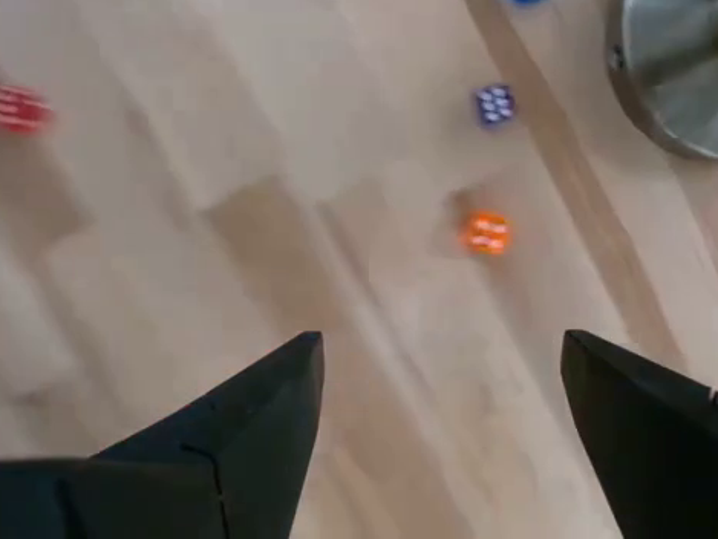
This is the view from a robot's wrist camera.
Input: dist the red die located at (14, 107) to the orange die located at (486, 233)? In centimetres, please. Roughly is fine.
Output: 20 cm
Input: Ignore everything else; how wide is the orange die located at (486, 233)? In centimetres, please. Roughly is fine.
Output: 2 cm
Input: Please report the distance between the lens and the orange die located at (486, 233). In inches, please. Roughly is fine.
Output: 8 in
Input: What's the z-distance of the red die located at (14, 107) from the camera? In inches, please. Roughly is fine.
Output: 8 in
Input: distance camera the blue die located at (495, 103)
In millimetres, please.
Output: 195 mm
